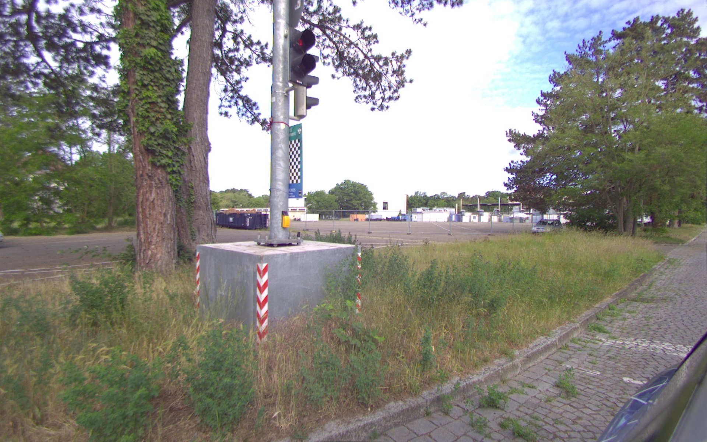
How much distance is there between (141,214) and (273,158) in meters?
3.15

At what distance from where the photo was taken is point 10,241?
18.0m

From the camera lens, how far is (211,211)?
25.6 ft

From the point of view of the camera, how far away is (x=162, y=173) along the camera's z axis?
616 cm

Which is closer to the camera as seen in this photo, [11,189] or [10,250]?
[10,250]

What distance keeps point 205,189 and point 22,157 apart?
25.0m

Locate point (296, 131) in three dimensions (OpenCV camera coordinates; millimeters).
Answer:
(-620, -977, 4338)

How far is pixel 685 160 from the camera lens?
21.6 m

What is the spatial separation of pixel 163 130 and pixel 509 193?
35966mm

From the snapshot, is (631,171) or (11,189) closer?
(11,189)

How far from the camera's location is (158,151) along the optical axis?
19.7 feet

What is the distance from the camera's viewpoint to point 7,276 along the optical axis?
7908 mm

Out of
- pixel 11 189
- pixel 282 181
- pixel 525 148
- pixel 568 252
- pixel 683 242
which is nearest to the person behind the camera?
pixel 282 181

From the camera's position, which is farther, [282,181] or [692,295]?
[692,295]

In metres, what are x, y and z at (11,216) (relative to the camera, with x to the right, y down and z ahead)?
(-19.22, -0.03, 20.86)

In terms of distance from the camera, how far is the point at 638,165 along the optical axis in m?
24.7

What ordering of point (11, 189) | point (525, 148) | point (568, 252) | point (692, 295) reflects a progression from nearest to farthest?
point (692, 295) < point (568, 252) < point (11, 189) < point (525, 148)

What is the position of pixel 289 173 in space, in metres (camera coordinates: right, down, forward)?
(-0.71, -0.50, 4.41)

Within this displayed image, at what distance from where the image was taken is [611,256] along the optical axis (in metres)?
10.0

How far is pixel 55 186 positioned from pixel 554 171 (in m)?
38.8

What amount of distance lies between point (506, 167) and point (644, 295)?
31.0 metres

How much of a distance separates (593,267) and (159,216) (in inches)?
365

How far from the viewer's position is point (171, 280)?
19.4 feet
